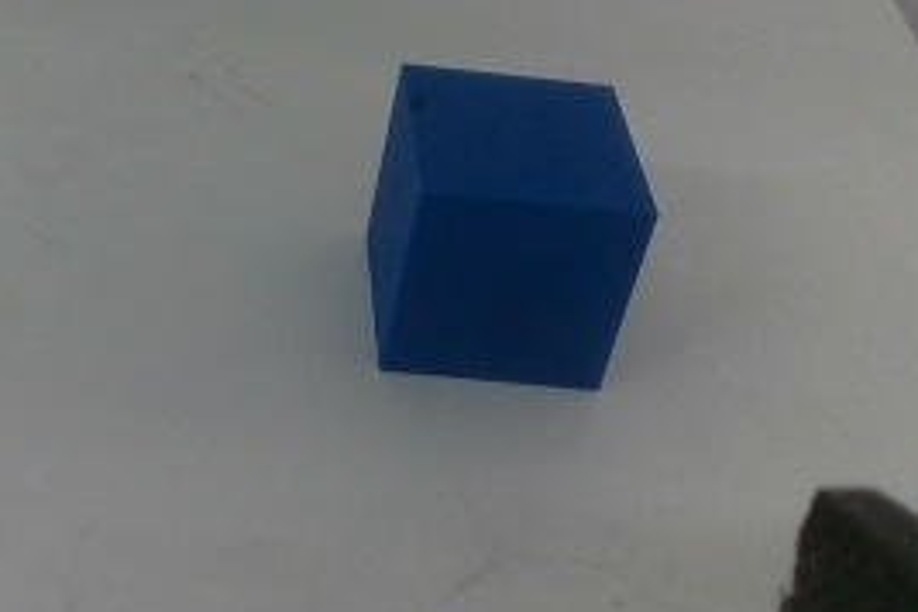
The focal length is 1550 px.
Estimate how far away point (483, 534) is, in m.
0.321
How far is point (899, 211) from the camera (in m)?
0.439
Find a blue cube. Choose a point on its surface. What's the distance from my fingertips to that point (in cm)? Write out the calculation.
Where the fingertips would meet: at (332, 586), depth ≈ 11.9 cm
Blue cube: at (510, 228), depth ≈ 33.0 cm
Forward = object depth - fingertip depth = 33.0 - 11.9 = 21.1 cm
Right of the fingertips ≈ 5.0 cm
Down from the fingertips ≈ -2.0 cm
Distance = √(forward² + right² + down²) = √(21.1² + 5.0² + (-2.0)²) = 21.8 cm
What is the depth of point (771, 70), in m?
0.497
